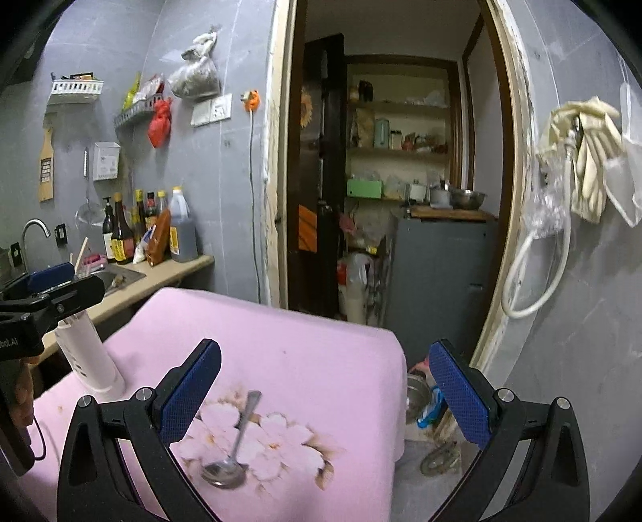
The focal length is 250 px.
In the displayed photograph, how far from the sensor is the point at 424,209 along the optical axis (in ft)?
3.258

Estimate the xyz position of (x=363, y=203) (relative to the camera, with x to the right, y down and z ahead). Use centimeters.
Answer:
(32.2, -53.5, 189.1)

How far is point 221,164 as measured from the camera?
2.236 ft

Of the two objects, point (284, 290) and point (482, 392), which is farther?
point (284, 290)

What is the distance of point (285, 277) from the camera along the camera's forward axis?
801mm

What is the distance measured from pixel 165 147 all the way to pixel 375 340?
97.2cm

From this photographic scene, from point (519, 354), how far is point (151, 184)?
148.9cm

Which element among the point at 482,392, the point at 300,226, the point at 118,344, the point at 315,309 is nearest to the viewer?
the point at 482,392

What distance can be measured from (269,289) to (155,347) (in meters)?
0.468

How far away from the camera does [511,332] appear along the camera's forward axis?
0.566 meters

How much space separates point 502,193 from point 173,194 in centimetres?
105.1

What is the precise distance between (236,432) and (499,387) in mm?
842

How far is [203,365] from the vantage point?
0.280 ft

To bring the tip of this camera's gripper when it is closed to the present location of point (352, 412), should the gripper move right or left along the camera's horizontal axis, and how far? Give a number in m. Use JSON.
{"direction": "right", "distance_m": 0.035}

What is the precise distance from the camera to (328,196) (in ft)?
4.817

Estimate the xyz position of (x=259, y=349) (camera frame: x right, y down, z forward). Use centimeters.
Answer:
(-9.9, 12.5, 36.9)

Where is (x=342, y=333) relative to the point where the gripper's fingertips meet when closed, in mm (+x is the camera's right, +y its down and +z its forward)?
(31, 69, 274)

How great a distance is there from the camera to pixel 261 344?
1.248ft

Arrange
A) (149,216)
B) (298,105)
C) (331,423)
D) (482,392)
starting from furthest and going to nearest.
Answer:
1. (149,216)
2. (298,105)
3. (331,423)
4. (482,392)

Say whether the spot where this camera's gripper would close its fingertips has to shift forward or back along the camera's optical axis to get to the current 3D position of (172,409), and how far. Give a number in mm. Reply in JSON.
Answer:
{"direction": "back", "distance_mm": 69}

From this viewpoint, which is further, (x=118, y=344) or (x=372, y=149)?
(x=372, y=149)

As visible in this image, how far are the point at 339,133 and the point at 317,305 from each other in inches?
43.06

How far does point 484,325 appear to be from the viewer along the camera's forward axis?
2.137 feet

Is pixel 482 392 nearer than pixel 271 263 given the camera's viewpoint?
Yes

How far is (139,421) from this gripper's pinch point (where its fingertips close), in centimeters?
9.9

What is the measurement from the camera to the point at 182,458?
17.3 centimetres

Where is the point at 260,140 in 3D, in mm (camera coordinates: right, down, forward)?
(-180, -379, 630)
